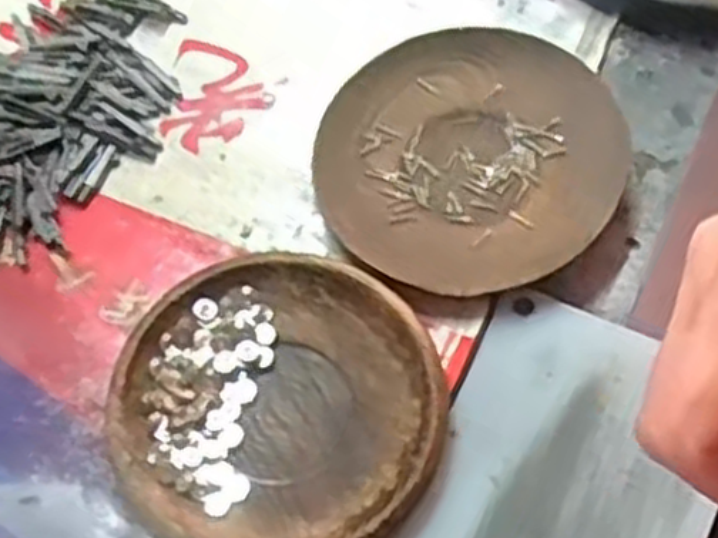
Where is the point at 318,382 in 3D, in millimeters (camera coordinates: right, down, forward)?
(-14, 40, 371)

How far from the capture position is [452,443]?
35.4 cm

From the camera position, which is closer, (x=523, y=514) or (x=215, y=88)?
(x=523, y=514)

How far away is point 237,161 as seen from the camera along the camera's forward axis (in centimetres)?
42.4

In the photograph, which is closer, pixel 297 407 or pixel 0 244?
pixel 297 407

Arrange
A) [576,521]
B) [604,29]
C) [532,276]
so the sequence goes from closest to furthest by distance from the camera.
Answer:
[576,521], [532,276], [604,29]

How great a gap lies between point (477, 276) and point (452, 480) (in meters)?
0.076

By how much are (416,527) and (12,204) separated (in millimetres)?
205

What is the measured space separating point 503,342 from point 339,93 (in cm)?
12.2

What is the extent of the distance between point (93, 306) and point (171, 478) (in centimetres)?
8.2

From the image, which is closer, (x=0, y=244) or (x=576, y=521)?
(x=576, y=521)

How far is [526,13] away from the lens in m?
0.447

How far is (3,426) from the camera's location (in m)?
0.381

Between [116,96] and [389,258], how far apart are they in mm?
139

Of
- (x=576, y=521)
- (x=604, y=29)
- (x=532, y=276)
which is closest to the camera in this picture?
(x=576, y=521)

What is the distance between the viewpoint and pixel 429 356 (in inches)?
14.19

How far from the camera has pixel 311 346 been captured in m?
0.377

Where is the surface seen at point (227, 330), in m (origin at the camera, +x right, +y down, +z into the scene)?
(-0.047, 0.022, 0.377)

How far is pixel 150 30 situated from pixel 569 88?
179 mm

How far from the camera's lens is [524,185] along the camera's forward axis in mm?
400

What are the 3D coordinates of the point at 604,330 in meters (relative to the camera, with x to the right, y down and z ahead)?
(0.087, 0.022, 0.370)

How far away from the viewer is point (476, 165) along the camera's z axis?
16.09 inches

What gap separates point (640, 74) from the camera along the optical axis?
430mm
